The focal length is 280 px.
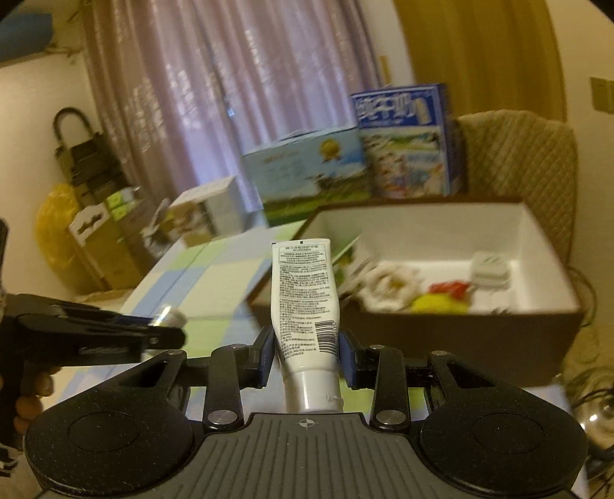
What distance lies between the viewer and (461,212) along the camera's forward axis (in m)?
0.389

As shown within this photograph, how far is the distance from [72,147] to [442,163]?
7.037 feet

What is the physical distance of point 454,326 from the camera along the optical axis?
0.214m

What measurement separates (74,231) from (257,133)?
3.952 feet

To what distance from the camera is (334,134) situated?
0.606 meters

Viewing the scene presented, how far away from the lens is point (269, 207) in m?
0.713

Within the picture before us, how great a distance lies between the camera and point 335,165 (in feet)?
2.125

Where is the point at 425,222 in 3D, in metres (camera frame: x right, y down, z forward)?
(0.188, -0.069, 0.422)

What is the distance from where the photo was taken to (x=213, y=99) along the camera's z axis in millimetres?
1409

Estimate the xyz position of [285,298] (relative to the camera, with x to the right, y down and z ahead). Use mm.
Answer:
(-12, 18, 162)

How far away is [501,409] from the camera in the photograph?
5.2 centimetres

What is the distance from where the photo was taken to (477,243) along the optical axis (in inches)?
15.92

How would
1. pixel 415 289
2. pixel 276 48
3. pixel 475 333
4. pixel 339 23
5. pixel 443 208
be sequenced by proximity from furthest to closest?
pixel 276 48 > pixel 339 23 > pixel 443 208 > pixel 415 289 > pixel 475 333

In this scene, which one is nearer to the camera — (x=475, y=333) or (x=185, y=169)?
(x=475, y=333)

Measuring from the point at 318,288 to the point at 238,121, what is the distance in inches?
63.79

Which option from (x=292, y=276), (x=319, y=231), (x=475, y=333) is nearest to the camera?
(x=292, y=276)

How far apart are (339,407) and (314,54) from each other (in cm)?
162.5

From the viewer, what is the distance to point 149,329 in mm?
190

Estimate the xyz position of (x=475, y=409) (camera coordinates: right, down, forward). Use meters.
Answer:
(0.041, 0.034, 0.054)

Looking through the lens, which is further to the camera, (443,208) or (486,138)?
(486,138)

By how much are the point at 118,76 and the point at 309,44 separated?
4.291 feet

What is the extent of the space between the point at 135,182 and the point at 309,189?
175.8 cm
